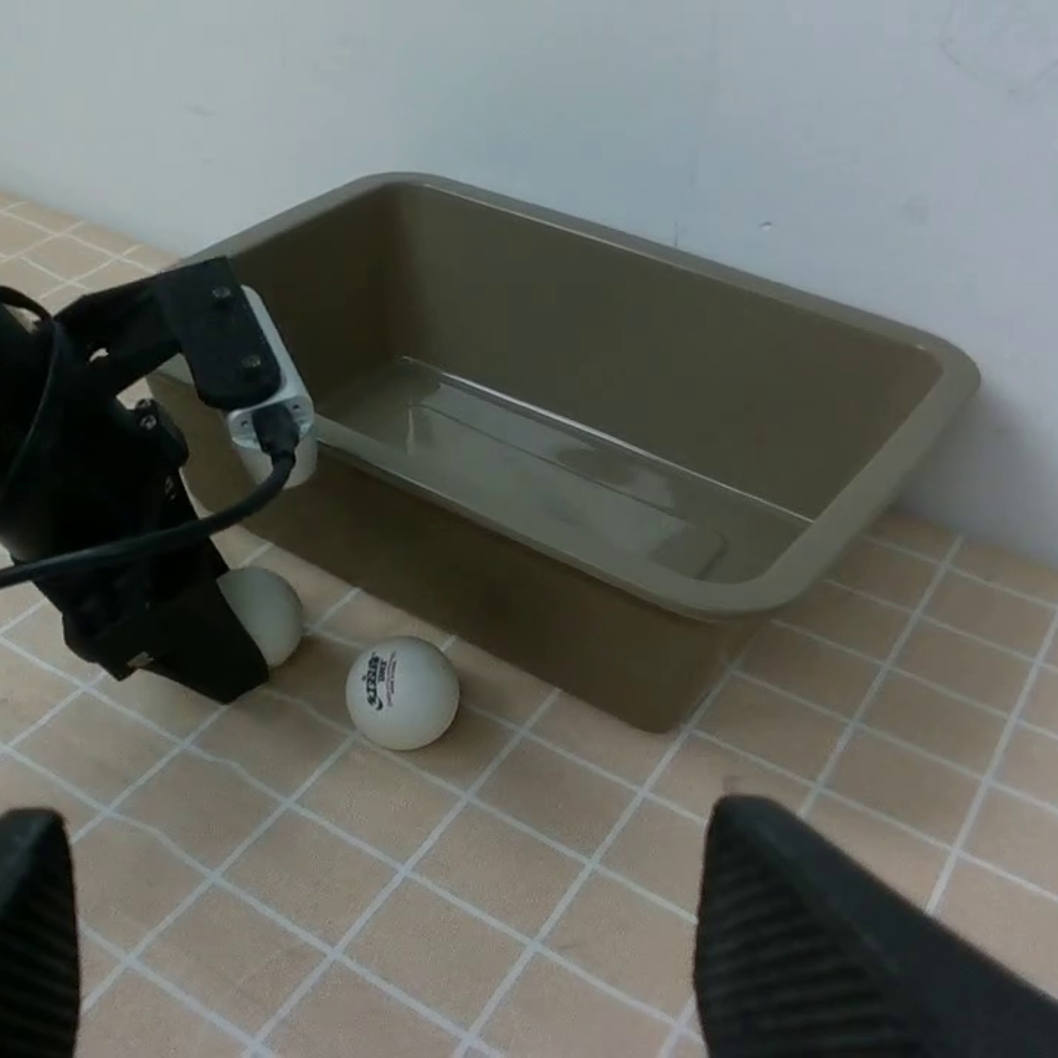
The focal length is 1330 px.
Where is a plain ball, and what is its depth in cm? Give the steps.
Location: (401, 678)
Edge pixels: (349, 707), (457, 680)
Span in pixels = √((457 − 349)² + (707 − 680)²) = 111 px
Actual span ≈ 3.9 cm
Depth = focal length × actual span ÷ span in pixels = 1330 × 3.9 ÷ 111 = 46.7 cm
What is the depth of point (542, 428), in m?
0.66
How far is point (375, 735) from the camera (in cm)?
46.5
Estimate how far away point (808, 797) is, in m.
0.47
